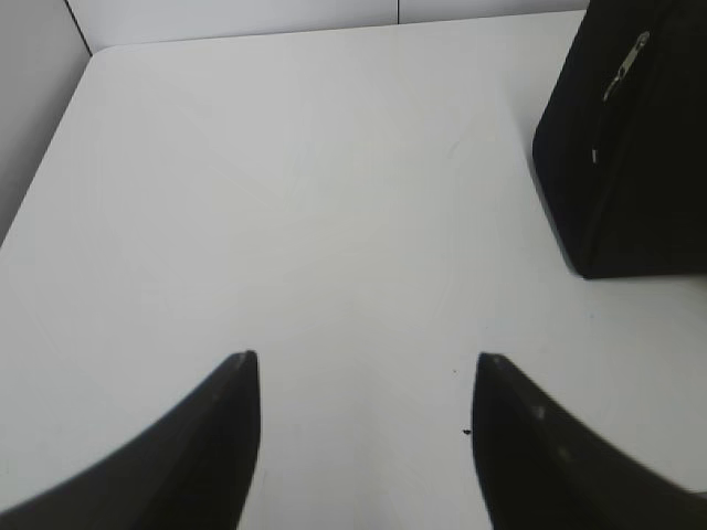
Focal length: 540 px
Prompt: The point at (626, 65) — depth? Report lengths in cm.
Response: It's roughly 30.5 centimeters from the lens.

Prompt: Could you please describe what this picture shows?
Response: A mostly bare white surface is seen from above, with two dark gripper fingers at the bottom edge and part of a black object with a small metallic detail at the upper right.

Prompt: Tell me how much more distant the spot at (297, 95) is than the spot at (176, 375). Report lengths in cm.
Response: Close to 20.9 centimeters.

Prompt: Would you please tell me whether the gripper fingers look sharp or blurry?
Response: The gripper fingers look rather blurry.

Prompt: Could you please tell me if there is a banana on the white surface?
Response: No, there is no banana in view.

Prompt: Is the spot at (98, 488) in front of the spot at (320, 495), as seen from the camera?
Response: yes

